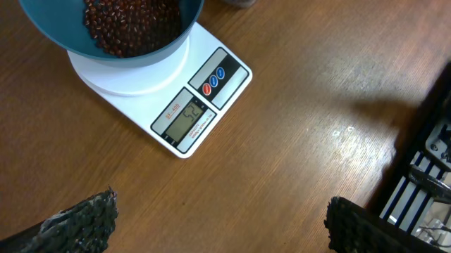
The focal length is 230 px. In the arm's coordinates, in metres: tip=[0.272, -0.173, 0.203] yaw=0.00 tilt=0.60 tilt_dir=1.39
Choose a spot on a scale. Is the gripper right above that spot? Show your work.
Scale: pixel (176, 94)
Going straight down, the gripper lands at: (205, 173)
Offset right in the image ≈ -0.040 m
Offset up in the image ≈ 0.101 m
Image right, in the arm's axes = (cos(yaw), sin(yaw)) = (cos(0.00), sin(0.00)) = (1.000, 0.000)
Image up, in the arm's axes = (-sin(yaw), cos(yaw)) = (0.000, 1.000)
Move = offset right * image right + offset up * image up = -0.040 * (1.000, 0.000) + 0.101 * (0.000, 1.000) = (-0.040, 0.101) m
Target = tip + move = (0.272, -0.173) + (-0.040, 0.101) = (0.232, -0.072) m
Distance to move = sqrt((-0.040)^2 + 0.101^2) = 0.109 m
Lined up (within 0.02 m)? 0.109 >= 0.02, so no
